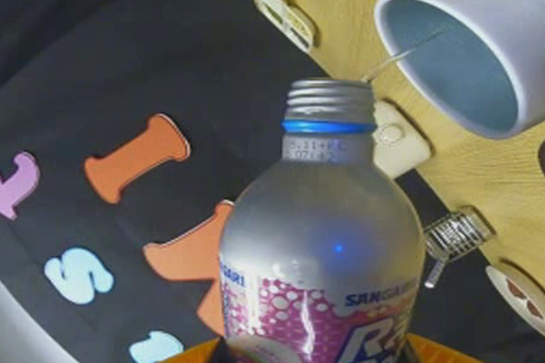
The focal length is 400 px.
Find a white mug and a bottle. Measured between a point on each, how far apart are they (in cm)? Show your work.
White mug: pixel (540, 24), depth ≈ 6.5 cm
Bottle: pixel (319, 240), depth ≈ 9.6 cm
Difference in the image plane ≈ 7.1 cm
Depth difference = 9.6 − 6.5 = 3.1 cm
Straight-line distance = √(difference in the image plane² + depth difference²) = √(7.1² + 3.1²) = 7.7 cm
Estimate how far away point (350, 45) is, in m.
0.482
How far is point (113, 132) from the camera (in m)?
0.867
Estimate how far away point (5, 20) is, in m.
0.693
